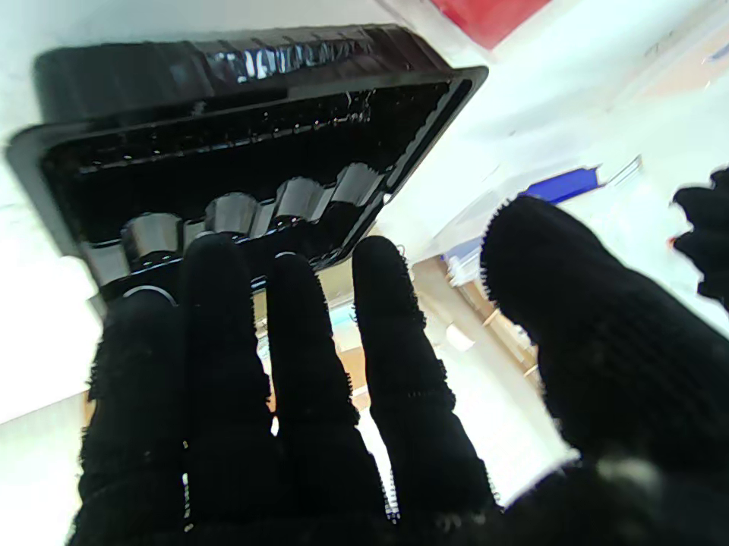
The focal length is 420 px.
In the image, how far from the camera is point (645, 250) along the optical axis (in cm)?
91.5

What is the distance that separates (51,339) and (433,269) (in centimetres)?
61.1

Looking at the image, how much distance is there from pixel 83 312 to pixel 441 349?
52.0cm

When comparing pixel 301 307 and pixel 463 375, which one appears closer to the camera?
pixel 301 307

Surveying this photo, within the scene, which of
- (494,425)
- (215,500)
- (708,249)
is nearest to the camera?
(215,500)

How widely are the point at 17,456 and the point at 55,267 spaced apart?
1.134 ft

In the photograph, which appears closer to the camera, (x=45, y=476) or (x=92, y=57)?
(x=92, y=57)

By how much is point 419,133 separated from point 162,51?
0.330 feet

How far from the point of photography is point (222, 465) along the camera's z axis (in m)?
0.078

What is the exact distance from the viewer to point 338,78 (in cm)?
12.6

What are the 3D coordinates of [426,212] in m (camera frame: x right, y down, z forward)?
(0.060, -0.058, 0.406)

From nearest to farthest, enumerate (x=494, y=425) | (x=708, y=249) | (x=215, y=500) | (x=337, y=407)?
1. (x=215, y=500)
2. (x=337, y=407)
3. (x=708, y=249)
4. (x=494, y=425)

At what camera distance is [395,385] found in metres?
0.105

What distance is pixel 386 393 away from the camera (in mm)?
105

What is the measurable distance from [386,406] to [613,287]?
0.196ft

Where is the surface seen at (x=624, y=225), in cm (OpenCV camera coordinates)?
(58.2, -10.6, 93.7)

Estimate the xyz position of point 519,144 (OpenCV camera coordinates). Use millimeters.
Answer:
(133, -110, 359)

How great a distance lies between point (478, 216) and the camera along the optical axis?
46.7 cm

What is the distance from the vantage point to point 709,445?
5.1cm

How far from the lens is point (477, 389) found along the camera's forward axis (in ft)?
2.111

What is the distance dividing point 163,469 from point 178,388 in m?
0.016

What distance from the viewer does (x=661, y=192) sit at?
102.9 cm
